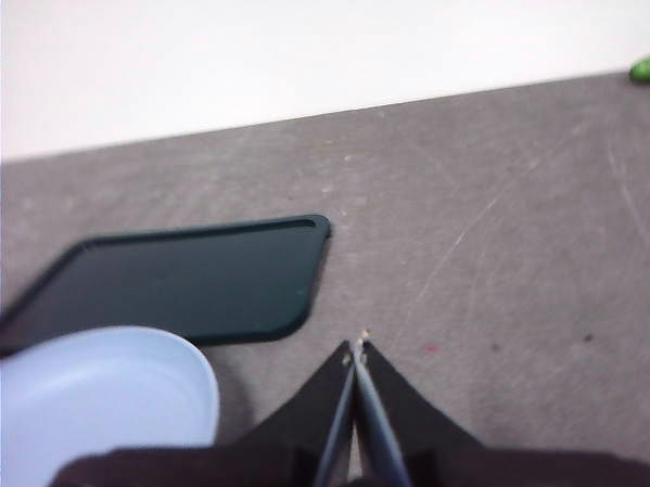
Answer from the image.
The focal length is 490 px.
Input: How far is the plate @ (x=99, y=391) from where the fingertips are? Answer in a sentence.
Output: I'd put it at 26.8 cm.
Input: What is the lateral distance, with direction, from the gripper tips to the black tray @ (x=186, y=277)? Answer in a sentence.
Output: I'd say 14.3 cm to the left.
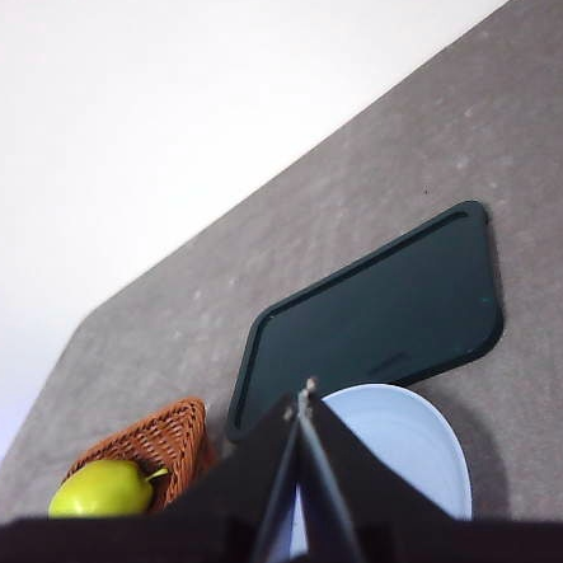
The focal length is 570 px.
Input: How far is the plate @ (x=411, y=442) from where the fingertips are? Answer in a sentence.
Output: I'd put it at 26.7 cm.
